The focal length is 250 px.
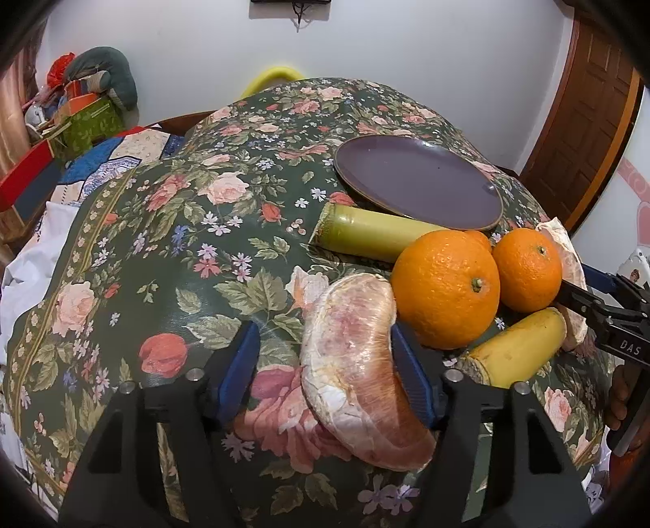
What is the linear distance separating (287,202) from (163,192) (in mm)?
129

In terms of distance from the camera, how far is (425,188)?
0.814ft

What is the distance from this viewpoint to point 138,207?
210 millimetres

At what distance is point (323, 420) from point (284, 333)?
0.166 ft

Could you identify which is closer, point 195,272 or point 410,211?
point 195,272

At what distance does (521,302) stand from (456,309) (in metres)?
0.076

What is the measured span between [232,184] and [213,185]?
0.058 ft

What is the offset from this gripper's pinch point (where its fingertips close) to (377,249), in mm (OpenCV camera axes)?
(34, -43, 31)

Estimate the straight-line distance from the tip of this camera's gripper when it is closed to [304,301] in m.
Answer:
0.020

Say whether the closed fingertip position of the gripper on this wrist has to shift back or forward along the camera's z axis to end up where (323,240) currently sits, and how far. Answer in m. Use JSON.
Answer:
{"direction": "forward", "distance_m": 0.032}

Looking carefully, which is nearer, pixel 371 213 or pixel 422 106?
pixel 371 213

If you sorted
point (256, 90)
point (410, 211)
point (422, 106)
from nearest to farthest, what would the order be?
1. point (410, 211)
2. point (422, 106)
3. point (256, 90)

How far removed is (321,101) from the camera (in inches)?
18.57

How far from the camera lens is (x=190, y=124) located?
678 mm

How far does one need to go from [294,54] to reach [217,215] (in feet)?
4.427

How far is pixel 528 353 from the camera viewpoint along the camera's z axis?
3.78 inches

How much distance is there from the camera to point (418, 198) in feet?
0.758

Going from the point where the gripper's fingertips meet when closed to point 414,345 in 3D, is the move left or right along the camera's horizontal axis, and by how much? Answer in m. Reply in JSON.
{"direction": "right", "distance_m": 0.035}

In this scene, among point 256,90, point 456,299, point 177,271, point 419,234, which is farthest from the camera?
point 256,90

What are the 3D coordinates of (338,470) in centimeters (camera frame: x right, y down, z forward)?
(0.5, 8.9, 7.9)

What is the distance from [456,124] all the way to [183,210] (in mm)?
1899

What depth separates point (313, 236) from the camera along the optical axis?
16.4 cm

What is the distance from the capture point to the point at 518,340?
10.2 cm

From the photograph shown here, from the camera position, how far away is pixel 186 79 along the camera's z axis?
951 millimetres

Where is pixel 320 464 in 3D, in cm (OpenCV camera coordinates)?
(-0.2, 8.6, 8.1)

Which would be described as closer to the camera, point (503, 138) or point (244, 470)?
point (244, 470)

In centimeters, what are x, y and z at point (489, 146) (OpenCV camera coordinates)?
(135.3, -95.7, 158.6)
